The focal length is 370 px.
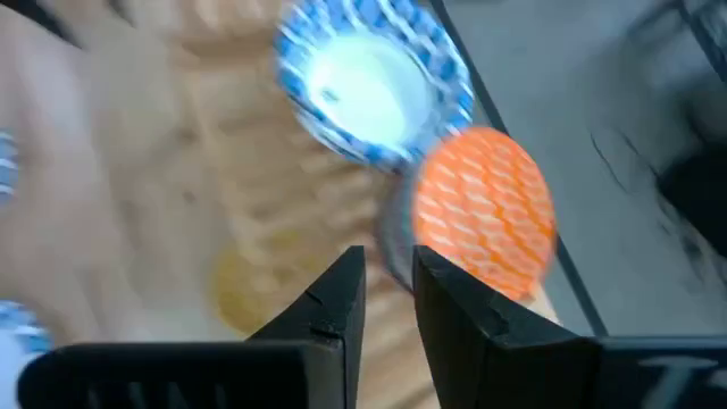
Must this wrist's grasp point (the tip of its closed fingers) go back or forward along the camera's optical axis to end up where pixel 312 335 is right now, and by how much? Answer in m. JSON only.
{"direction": "back", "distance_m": 0.050}

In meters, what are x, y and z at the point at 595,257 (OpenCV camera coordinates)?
(1.162, 0.265, 1.824)

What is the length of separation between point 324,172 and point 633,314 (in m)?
2.071

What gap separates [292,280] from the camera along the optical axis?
30.1cm

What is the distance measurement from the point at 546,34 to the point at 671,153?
1.064m

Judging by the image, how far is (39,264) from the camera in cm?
38.7

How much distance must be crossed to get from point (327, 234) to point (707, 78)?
322.0cm

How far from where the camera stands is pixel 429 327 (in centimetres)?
8.7

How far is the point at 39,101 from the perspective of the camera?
0.434m

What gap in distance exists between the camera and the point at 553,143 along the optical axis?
198.0cm

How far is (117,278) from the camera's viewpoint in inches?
15.93

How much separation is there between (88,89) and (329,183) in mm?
357

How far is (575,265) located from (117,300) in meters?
1.899

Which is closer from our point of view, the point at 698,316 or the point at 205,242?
the point at 205,242

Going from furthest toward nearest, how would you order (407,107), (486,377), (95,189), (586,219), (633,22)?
(633,22) > (586,219) > (95,189) > (407,107) > (486,377)

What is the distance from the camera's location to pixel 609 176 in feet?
6.647

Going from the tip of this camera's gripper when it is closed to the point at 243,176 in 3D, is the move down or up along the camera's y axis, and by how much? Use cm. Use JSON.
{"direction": "up", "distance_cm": 4.2}

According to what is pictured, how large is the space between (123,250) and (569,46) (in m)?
2.652

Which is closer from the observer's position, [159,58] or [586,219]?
[159,58]

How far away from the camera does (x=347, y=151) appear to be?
12.77 inches

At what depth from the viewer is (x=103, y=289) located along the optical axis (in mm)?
398

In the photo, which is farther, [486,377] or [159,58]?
[159,58]

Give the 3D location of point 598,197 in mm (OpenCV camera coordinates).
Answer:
(1256, -36, 1954)

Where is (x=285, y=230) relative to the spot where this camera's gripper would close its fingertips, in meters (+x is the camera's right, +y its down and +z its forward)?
(-0.075, 0.003, 0.201)

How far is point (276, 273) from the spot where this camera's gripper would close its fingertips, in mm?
208

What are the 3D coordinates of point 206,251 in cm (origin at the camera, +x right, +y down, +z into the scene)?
(-18.6, 5.7, 44.1)

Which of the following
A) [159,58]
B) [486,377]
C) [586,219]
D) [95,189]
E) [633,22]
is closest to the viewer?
[486,377]
